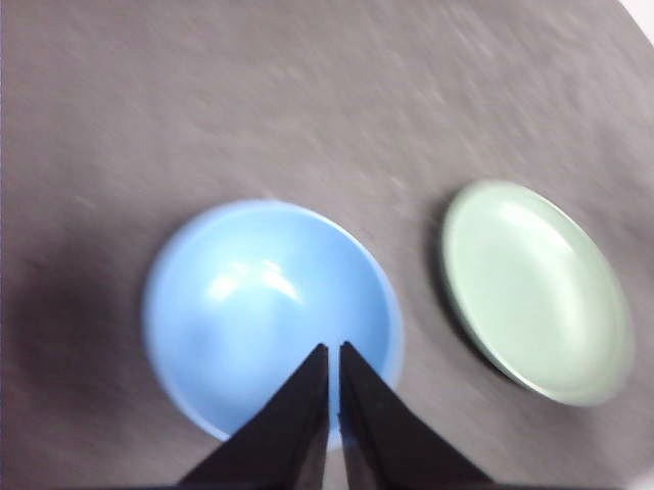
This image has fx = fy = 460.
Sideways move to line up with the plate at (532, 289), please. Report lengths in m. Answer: 0.178 m right.
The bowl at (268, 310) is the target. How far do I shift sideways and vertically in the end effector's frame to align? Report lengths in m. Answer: 0.043 m left, 0.071 m down.
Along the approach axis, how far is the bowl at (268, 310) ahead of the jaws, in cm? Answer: 15.7 cm.
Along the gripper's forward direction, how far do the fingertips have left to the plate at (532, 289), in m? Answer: 0.275 m.
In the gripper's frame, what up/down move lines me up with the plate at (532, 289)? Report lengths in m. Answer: 0.113 m down.
